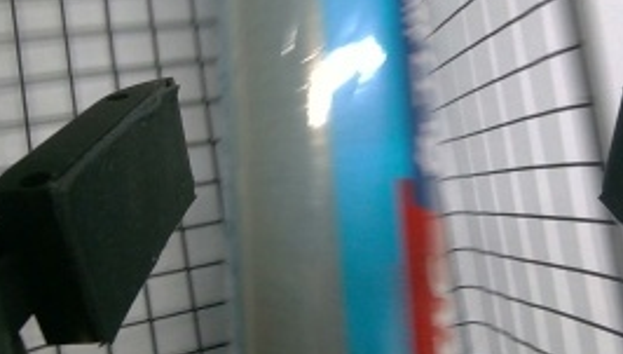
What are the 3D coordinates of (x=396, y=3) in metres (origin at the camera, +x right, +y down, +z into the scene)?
(0.030, -0.060, 0.171)

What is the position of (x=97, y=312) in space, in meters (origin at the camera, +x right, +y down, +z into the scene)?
(-0.030, 0.019, 0.077)

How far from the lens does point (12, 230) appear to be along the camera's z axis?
0.07m

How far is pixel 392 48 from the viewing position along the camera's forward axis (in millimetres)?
171

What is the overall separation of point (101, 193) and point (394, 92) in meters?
0.12

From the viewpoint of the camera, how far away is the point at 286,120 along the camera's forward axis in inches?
6.50

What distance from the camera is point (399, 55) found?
172 mm

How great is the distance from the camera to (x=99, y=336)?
7.8cm

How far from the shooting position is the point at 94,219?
0.07 meters

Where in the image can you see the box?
(366, 167)

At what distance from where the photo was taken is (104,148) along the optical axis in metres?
0.08

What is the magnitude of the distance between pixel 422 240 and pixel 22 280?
126 millimetres

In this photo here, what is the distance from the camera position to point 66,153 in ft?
0.24
